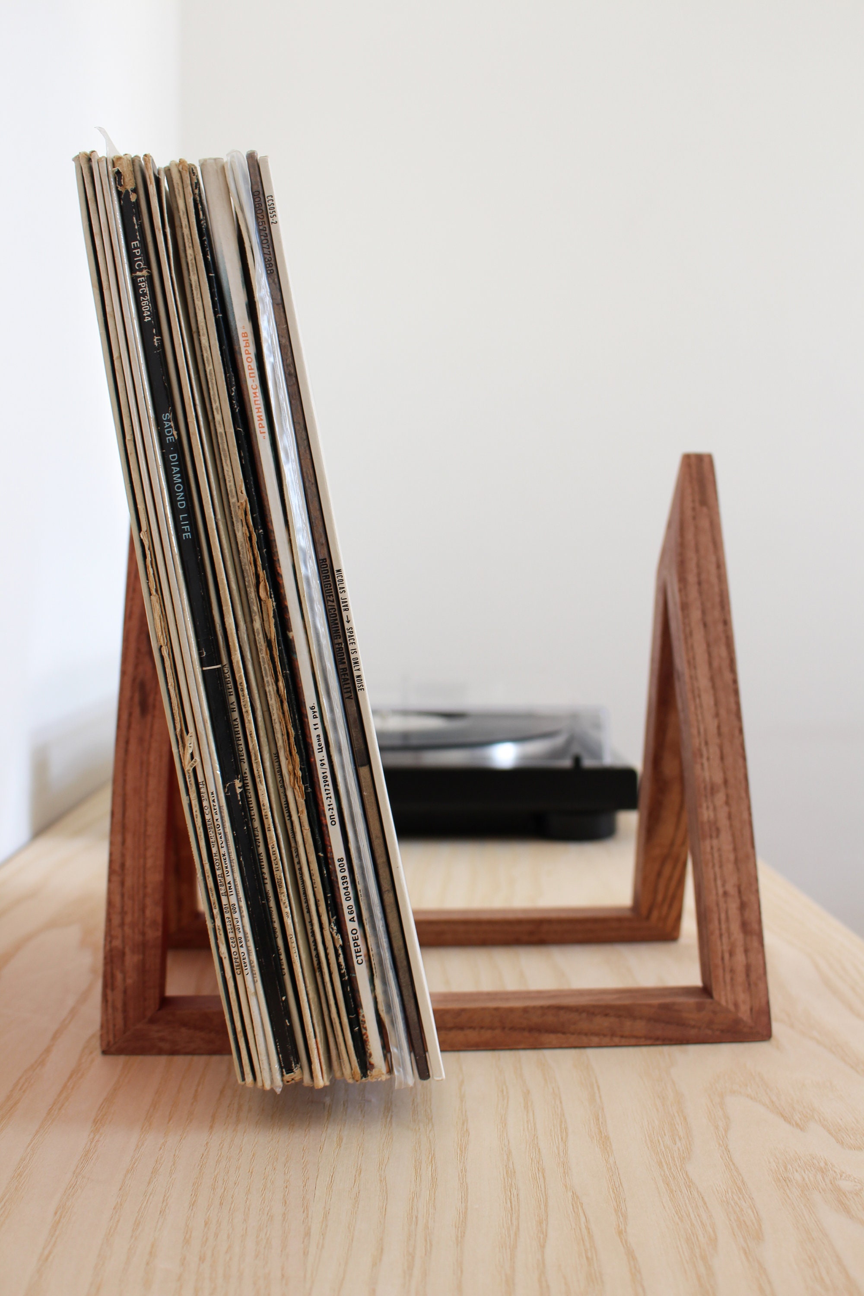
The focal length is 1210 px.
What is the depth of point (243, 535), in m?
0.40
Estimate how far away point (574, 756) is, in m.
0.84
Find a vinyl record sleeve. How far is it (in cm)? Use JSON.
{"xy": [349, 636], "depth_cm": 40.5}
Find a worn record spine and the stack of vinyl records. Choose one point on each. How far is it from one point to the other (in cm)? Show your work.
Worn record spine: pixel (206, 626), depth ≈ 40.4 cm
Stack of vinyl records: pixel (250, 626), depth ≈ 40.7 cm
Offset across the image ≈ 1.4 cm
Depth offset = 40.7 - 40.4 = 0.3 cm
Distance = √(offset across the image² + depth offset²) = √(1.4² + 0.3²) = 1.4 cm
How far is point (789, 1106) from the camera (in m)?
0.43
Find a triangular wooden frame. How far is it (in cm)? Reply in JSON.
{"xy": [496, 1020], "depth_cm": 47.5}
